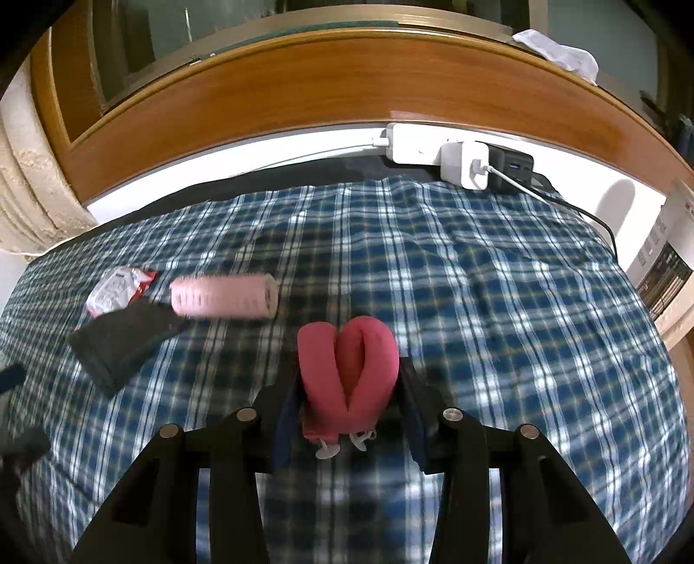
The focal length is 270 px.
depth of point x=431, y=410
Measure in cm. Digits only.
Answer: 7.8
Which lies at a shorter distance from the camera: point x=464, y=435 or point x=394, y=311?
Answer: point x=464, y=435
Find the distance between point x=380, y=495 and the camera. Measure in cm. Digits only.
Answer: 8.9
